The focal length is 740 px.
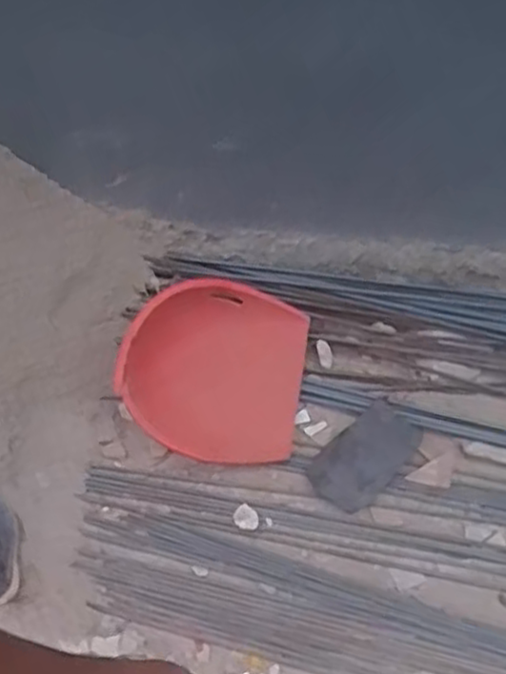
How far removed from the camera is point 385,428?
172.5 centimetres

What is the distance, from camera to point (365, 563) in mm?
1592

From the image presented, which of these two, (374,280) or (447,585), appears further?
(374,280)

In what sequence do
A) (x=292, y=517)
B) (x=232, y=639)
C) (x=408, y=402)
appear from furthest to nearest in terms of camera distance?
(x=408, y=402), (x=292, y=517), (x=232, y=639)

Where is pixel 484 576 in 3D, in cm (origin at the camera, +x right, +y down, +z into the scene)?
(48.4, 50.2, 155.5)

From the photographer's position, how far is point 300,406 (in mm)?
1820

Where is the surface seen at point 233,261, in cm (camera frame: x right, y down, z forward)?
(-5.3, -20.6, 203.5)

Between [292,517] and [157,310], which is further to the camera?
[157,310]

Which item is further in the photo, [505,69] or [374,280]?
[374,280]

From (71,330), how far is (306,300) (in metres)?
0.610

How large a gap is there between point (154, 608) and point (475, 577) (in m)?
0.677

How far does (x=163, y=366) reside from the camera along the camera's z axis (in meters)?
1.813

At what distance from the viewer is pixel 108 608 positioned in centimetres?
153.6

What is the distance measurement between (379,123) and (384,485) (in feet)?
2.813

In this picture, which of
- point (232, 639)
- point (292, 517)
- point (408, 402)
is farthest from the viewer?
point (408, 402)

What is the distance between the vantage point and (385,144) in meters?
1.845

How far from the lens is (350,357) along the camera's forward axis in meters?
1.891

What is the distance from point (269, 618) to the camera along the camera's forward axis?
1.511 m

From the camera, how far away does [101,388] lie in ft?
6.229

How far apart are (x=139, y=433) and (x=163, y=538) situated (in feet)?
0.929

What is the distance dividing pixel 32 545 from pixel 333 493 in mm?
681

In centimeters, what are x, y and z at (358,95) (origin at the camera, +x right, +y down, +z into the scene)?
(24.7, -56.6, 178.4)

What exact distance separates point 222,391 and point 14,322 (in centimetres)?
54.4
